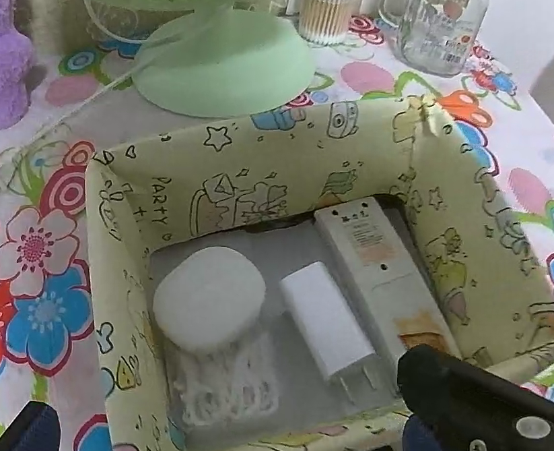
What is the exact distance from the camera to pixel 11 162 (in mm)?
288

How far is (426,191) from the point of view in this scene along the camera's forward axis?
239 mm

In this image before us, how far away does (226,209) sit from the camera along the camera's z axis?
0.231 m

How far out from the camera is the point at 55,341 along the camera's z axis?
0.222m

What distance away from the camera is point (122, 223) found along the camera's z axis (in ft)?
0.614

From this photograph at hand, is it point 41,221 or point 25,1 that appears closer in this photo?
point 41,221

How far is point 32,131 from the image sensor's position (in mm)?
322

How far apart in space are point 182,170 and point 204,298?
0.209ft

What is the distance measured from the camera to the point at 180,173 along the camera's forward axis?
0.656 feet

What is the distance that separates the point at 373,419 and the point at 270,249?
0.476ft

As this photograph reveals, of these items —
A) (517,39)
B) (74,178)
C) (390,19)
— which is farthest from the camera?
(517,39)

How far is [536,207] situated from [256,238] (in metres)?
0.255

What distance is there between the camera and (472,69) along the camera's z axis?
0.431m

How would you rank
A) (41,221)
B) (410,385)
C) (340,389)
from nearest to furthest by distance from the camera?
(410,385)
(340,389)
(41,221)

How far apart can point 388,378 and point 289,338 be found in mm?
61

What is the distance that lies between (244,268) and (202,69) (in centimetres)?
21.8

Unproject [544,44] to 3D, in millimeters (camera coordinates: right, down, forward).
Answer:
(495, -348, 590)

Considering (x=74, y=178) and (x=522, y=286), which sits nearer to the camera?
(x=522, y=286)

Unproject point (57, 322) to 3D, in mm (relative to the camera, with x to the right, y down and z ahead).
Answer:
(-138, 58, 229)

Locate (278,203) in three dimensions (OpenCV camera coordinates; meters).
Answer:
(0.001, -0.013, 0.244)

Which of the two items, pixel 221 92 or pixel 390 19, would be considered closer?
pixel 221 92

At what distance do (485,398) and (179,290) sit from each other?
0.489 ft

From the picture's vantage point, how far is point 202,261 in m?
0.199
